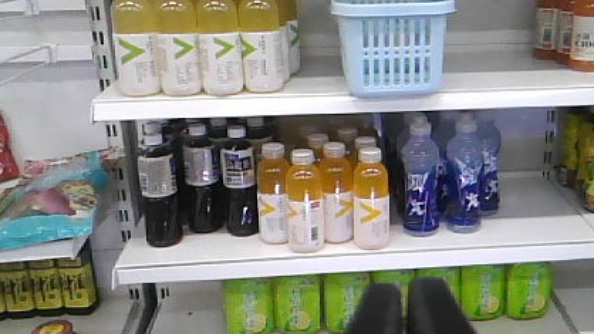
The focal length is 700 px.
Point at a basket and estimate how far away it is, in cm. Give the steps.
Location: (392, 14)
Edges: (340, 31), (444, 31)
Span in pixels = 444 - 340 = 104 px
True span: about 16.4 cm
Depth = focal length * true span / span in pixels = 700 * 16.4 / 104 = 110.4 cm
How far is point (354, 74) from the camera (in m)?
1.128
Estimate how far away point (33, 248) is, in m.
1.171
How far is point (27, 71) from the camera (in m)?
1.405
